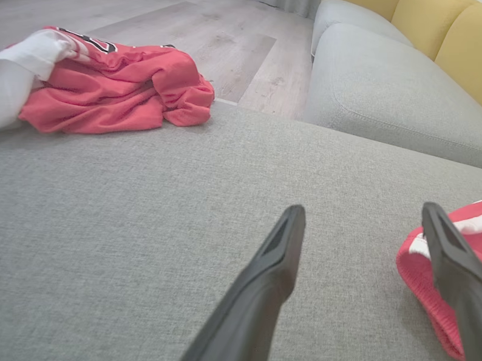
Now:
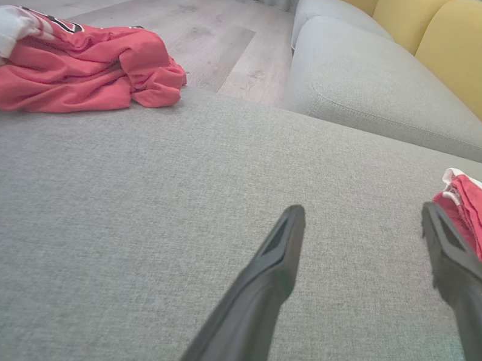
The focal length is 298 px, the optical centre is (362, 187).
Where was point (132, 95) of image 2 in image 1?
[164, 114]
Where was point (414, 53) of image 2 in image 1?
[434, 58]
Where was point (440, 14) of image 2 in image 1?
[461, 19]
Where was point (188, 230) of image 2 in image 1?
[221, 256]
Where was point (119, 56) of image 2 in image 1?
[151, 77]
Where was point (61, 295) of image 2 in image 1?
[101, 327]
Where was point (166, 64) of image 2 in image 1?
[196, 82]
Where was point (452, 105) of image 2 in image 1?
[475, 114]
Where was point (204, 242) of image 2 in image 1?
[237, 270]
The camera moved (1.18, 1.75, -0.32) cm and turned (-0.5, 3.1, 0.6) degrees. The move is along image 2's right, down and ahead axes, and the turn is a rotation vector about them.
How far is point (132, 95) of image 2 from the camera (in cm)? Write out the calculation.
In image 1: (164, 114)
Lens distortion: too large to triangulate
Depth by eye ≈ 30.0 cm
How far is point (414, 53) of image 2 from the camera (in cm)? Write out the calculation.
In image 1: (434, 58)
Lens distortion: small
Without the rotation = (434, 58) rotated by (0.5, -3.1, -0.6) degrees = (416, 56)
Disparity in y = 56 − 53 = 3 px, too small to triangulate
Depth by eye ≈ 166.6 cm
